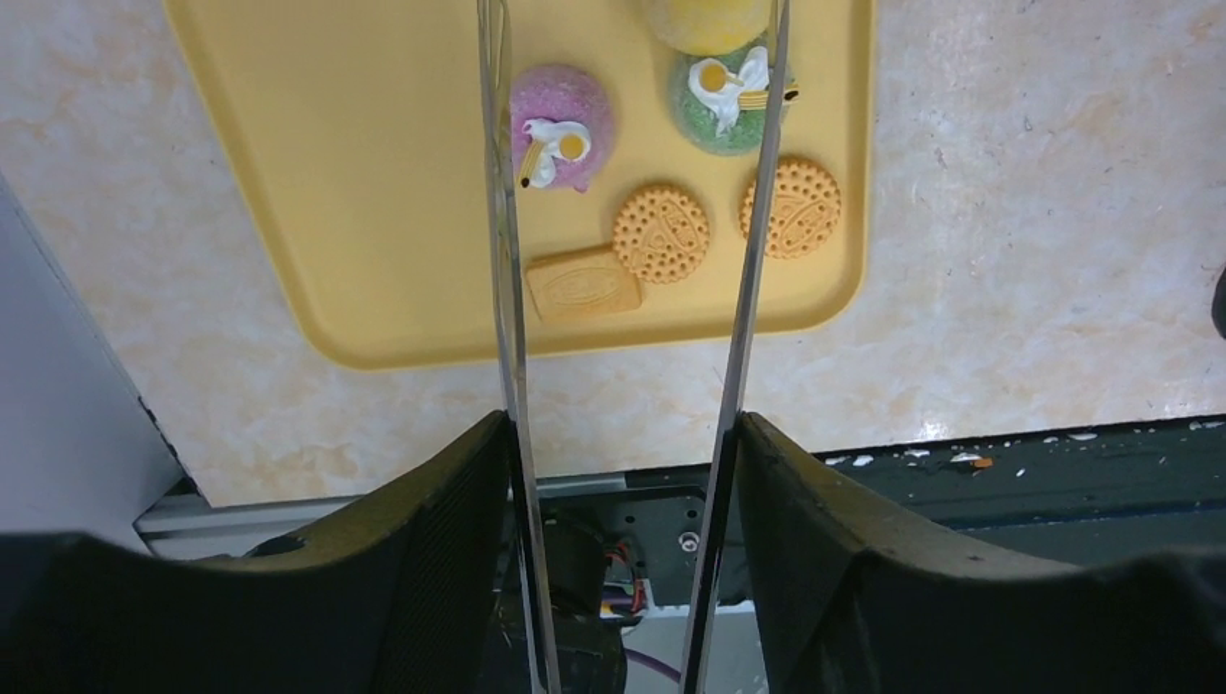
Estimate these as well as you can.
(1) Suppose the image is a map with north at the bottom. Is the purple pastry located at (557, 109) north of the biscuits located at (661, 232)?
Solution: no
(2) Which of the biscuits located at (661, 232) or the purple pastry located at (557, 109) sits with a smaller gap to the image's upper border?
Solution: the purple pastry
